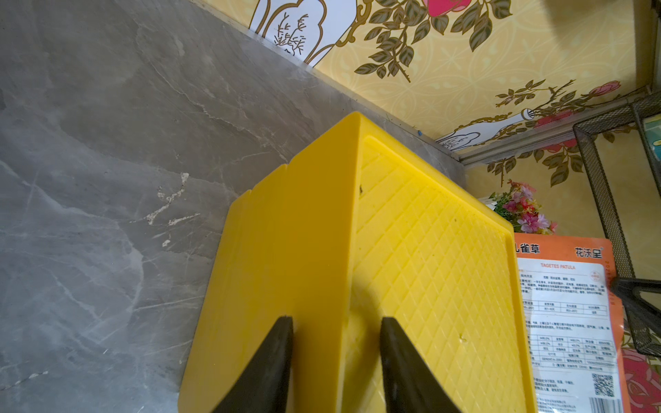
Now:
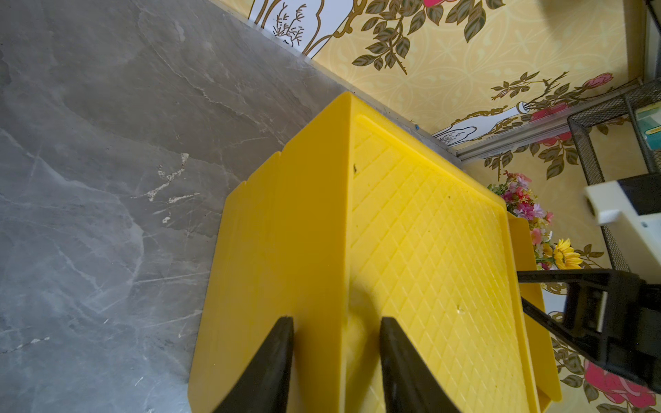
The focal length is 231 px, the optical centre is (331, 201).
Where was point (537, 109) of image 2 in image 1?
[542, 116]
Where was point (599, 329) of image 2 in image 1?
moved
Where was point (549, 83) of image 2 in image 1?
[555, 90]
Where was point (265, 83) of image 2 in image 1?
[266, 96]
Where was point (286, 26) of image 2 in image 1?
[287, 35]
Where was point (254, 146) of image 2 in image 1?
[255, 161]
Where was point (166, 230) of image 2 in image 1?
[166, 253]
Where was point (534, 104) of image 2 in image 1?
[539, 111]
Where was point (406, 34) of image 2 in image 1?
[410, 43]
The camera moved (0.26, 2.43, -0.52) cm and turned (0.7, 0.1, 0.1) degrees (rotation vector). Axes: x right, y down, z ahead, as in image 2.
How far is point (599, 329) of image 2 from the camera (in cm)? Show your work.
Match in image 1: it moved, so can't triangulate
Depth by eye ≈ 17.1 cm
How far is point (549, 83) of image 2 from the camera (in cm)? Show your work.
Match in image 1: (555, 90)
Lens distortion: small, but non-square pixels can throw off triangulation
Depth by eye ≈ 49.1 cm
